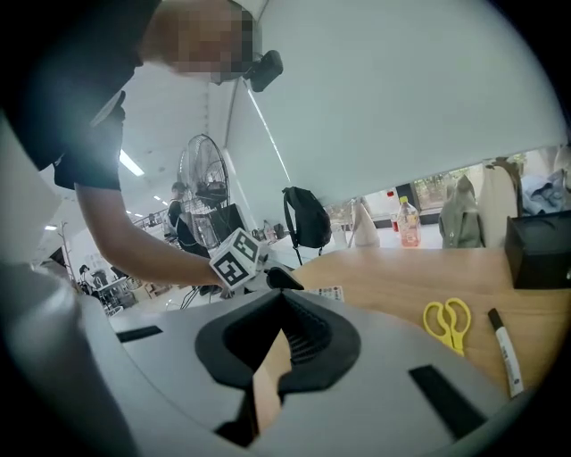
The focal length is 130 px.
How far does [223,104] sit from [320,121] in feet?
6.319

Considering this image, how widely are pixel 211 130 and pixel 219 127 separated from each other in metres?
0.307

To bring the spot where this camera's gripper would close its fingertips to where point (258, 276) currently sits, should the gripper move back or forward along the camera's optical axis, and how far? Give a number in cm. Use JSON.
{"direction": "forward", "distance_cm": 15.0}

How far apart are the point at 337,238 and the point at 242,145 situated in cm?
195.7

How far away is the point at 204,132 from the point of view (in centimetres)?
230.2

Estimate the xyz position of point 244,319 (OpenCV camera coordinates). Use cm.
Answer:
(-2.2, 5.4, 6.5)

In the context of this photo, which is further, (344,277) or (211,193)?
(211,193)

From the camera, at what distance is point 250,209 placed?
2737mm

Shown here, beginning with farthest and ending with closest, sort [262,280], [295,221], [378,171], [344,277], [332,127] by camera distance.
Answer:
1. [295,221]
2. [332,127]
3. [378,171]
4. [344,277]
5. [262,280]

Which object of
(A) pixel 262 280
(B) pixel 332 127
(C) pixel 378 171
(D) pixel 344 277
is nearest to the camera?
(A) pixel 262 280

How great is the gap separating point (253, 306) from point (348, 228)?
3.366 feet

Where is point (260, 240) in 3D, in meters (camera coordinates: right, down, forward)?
(-0.378, 0.272, 2.268)

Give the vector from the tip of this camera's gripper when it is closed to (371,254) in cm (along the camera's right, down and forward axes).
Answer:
(32.7, 5.6, 32.4)

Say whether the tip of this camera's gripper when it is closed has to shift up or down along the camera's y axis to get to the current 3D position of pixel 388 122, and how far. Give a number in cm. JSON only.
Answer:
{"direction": "up", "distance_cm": 52.4}

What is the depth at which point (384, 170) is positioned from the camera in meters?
0.554

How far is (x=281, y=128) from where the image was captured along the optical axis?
1.040 m

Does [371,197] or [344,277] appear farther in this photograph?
[371,197]

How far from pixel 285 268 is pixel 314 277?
0.197 m

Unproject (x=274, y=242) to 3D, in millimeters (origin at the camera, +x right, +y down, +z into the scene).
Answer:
(-118, 239, 1799)

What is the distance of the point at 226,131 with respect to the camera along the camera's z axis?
2160 mm

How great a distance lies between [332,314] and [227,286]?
215 mm

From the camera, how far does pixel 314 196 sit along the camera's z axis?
0.949 metres

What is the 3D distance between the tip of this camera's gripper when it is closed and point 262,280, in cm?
17.0

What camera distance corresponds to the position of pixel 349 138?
63.4 cm

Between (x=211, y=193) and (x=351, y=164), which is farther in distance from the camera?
(x=211, y=193)

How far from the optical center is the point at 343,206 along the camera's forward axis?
97.2cm

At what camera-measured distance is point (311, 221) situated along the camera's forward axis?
0.883 m
